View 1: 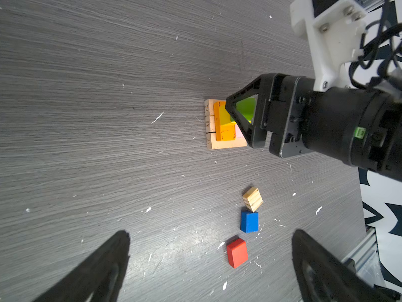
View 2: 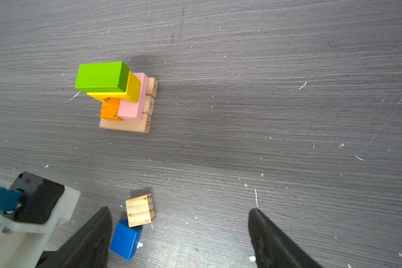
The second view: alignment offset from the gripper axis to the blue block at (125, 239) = Left: 63 millimetres, then down: 119 millimetres.
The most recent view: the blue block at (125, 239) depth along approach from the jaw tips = 56 millimetres.
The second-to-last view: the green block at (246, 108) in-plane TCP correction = Right: 50 millimetres, then up: 31 millimetres.
